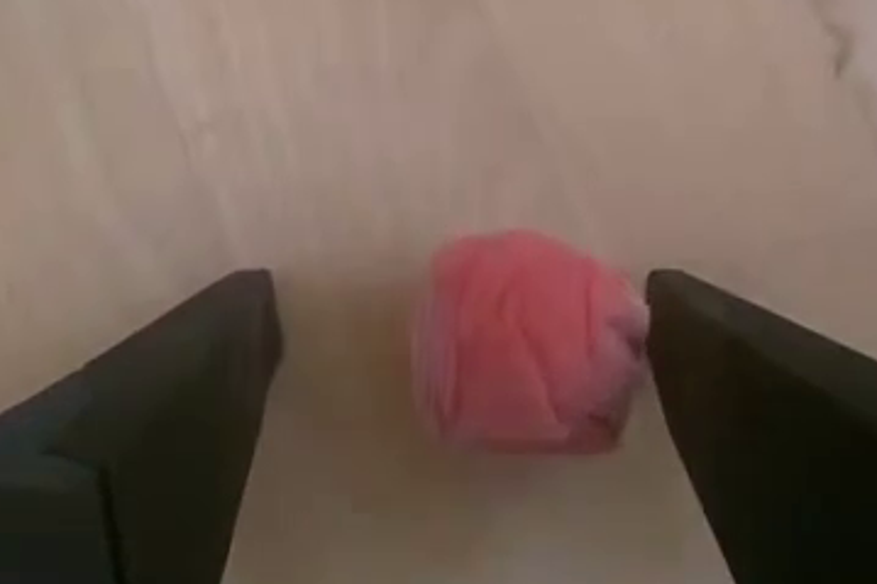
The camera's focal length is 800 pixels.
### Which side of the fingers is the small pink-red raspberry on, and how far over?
9 millimetres to the right.

